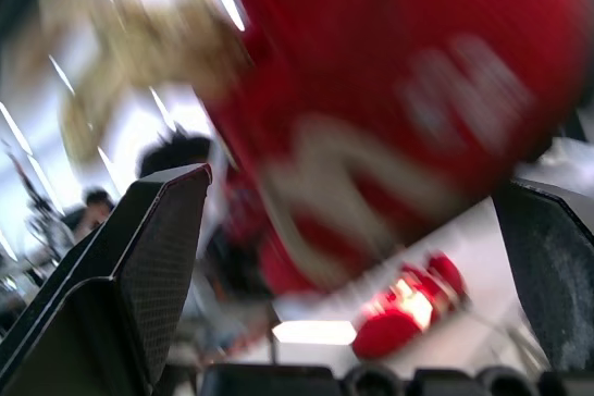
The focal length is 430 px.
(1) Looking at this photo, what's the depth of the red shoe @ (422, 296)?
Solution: The camera depth at the red shoe @ (422, 296) is 51.7 centimetres.
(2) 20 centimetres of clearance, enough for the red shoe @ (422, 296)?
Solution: yes
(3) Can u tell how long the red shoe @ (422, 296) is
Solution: The true length of the red shoe @ (422, 296), not its pixel size, is 16.1 centimetres.
